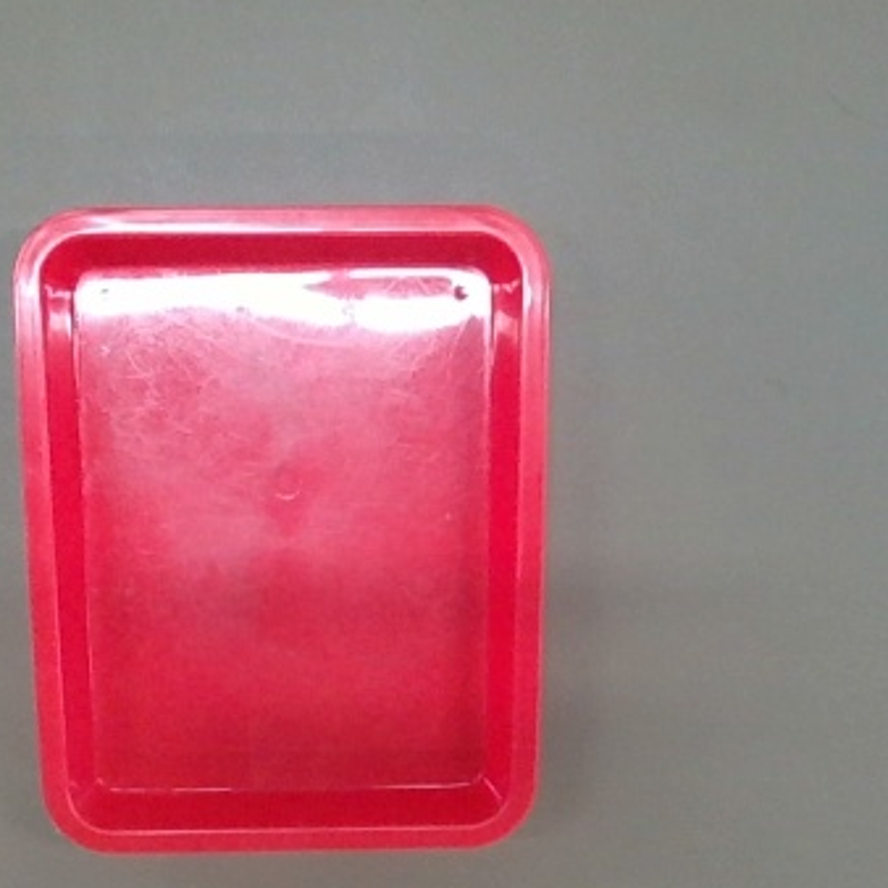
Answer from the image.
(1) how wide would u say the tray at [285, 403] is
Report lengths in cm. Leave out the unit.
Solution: 26.2
